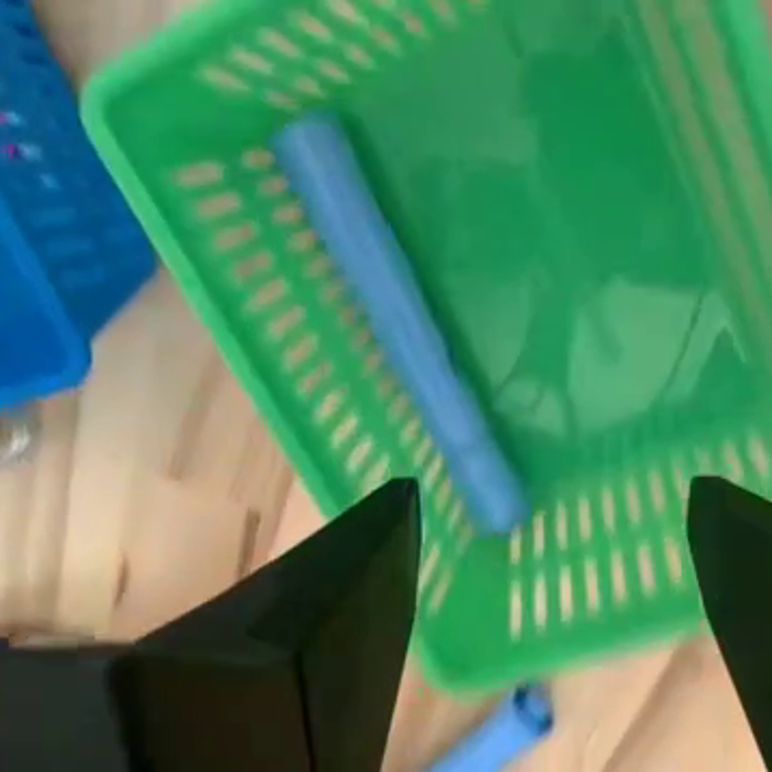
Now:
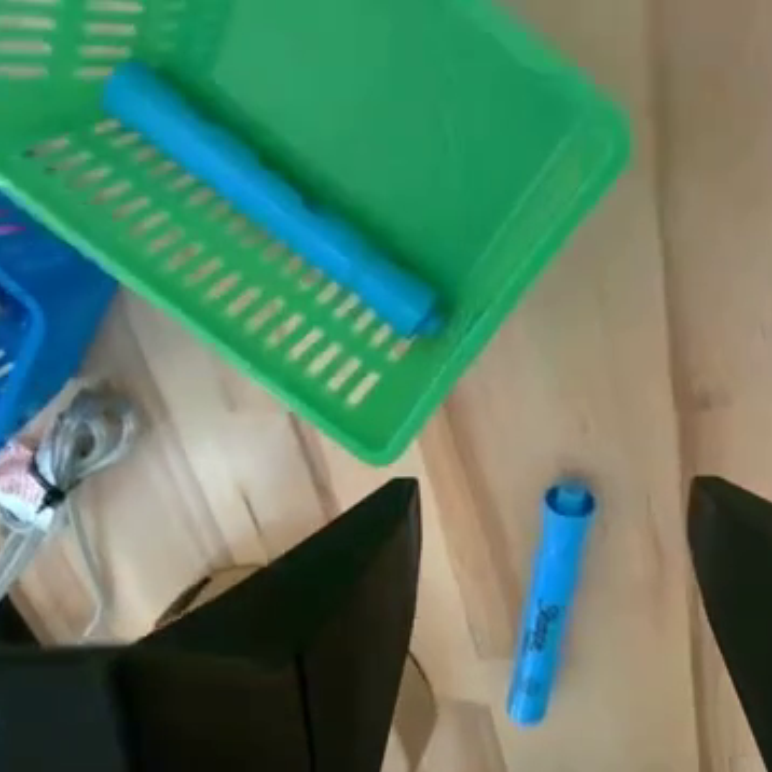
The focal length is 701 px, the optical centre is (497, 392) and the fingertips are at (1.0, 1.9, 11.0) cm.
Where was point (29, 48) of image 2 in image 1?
[254, 64]
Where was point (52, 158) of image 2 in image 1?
[200, 191]
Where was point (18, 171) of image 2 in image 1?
[157, 186]
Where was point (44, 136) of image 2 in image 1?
[199, 157]
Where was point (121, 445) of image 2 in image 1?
out of view
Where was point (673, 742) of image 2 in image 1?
out of view
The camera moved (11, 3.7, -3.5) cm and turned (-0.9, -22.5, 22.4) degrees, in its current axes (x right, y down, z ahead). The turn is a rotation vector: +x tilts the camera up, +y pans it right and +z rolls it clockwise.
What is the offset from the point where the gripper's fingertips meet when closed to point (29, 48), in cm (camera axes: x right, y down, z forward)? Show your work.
Same point in image 1: (254, 64)
Lens distortion: small
Corrected for the turn = (254, 64) rotated by (0.9, 22.5, -22.4) degrees = (432, 136)
Disparity in x = 432 - 29 = 403 px
Pixels from centre = 432 - 497 = -65 px
Depth = (focal length · move right - pixels from centre · move ahead) / disparity = (701 · 11 - (-65) · (-3.5)) / 403 = (7711 - 227.5) / 403 = 7483.5 / 403 = 18.6 cm
Right of the camera ≈ -12.6 cm
Down from the camera ≈ -9.3 cm
From the fingertips = (right, down, depth) - fingertips = (-12.6, -9.3, 18.6) - (1.0, 1.9, 11.0) = (-13.6, -11.2, 7.6) cm
Between the fingers? no
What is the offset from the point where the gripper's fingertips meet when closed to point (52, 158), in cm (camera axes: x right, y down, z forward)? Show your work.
Same point in image 1: (200, 191)
Lens distortion: small
Corrected for the turn = (200, 191) rotated by (0.9, 22.5, -22.4) degrees = (435, 265)
Disparity in x = 435 - 52 = 383 px
Pixels from centre = 435 - 497 = -62 px
Depth = (focal length · move right - pixels from centre · move ahead) / disparity = (701 · 11 - (-62) · (-3.5)) / 383 = (7711 - 217) / 383 = 7494 / 383 = 19.6 cm
Right of the camera ≈ -12.6 cm
Down from the camera ≈ -6.6 cm
From the fingertips = (right, down, depth) - fingertips = (-12.6, -6.6, 19.6) - (1.0, 1.9, 11.0) = (-13.6, -8.5, 8.6) cm
Between the fingers? no
